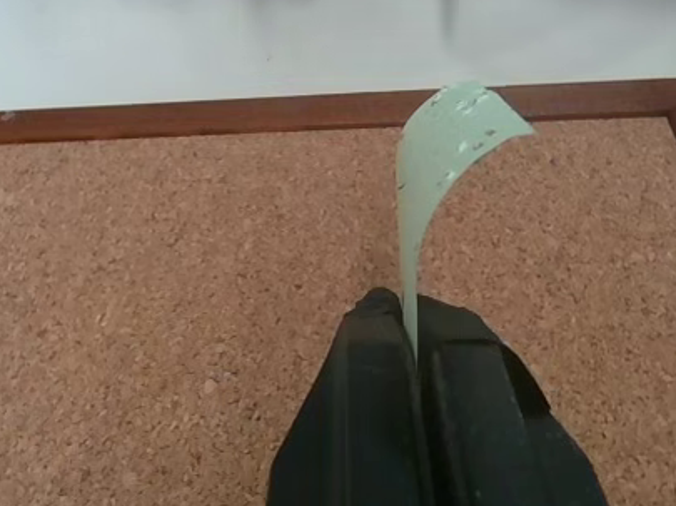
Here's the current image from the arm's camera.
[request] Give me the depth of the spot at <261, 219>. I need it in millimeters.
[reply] Estimated at 197 mm.
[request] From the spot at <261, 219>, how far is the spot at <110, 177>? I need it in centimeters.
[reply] About 5.9 cm, straight-line.
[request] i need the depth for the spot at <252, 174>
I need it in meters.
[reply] That's 0.212 m.
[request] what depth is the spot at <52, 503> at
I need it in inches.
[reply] The spot at <52, 503> sits about 5.6 in away.
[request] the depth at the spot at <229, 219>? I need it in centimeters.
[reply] It's roughly 19.8 cm from the lens.
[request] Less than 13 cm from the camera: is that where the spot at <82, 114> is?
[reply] Nope
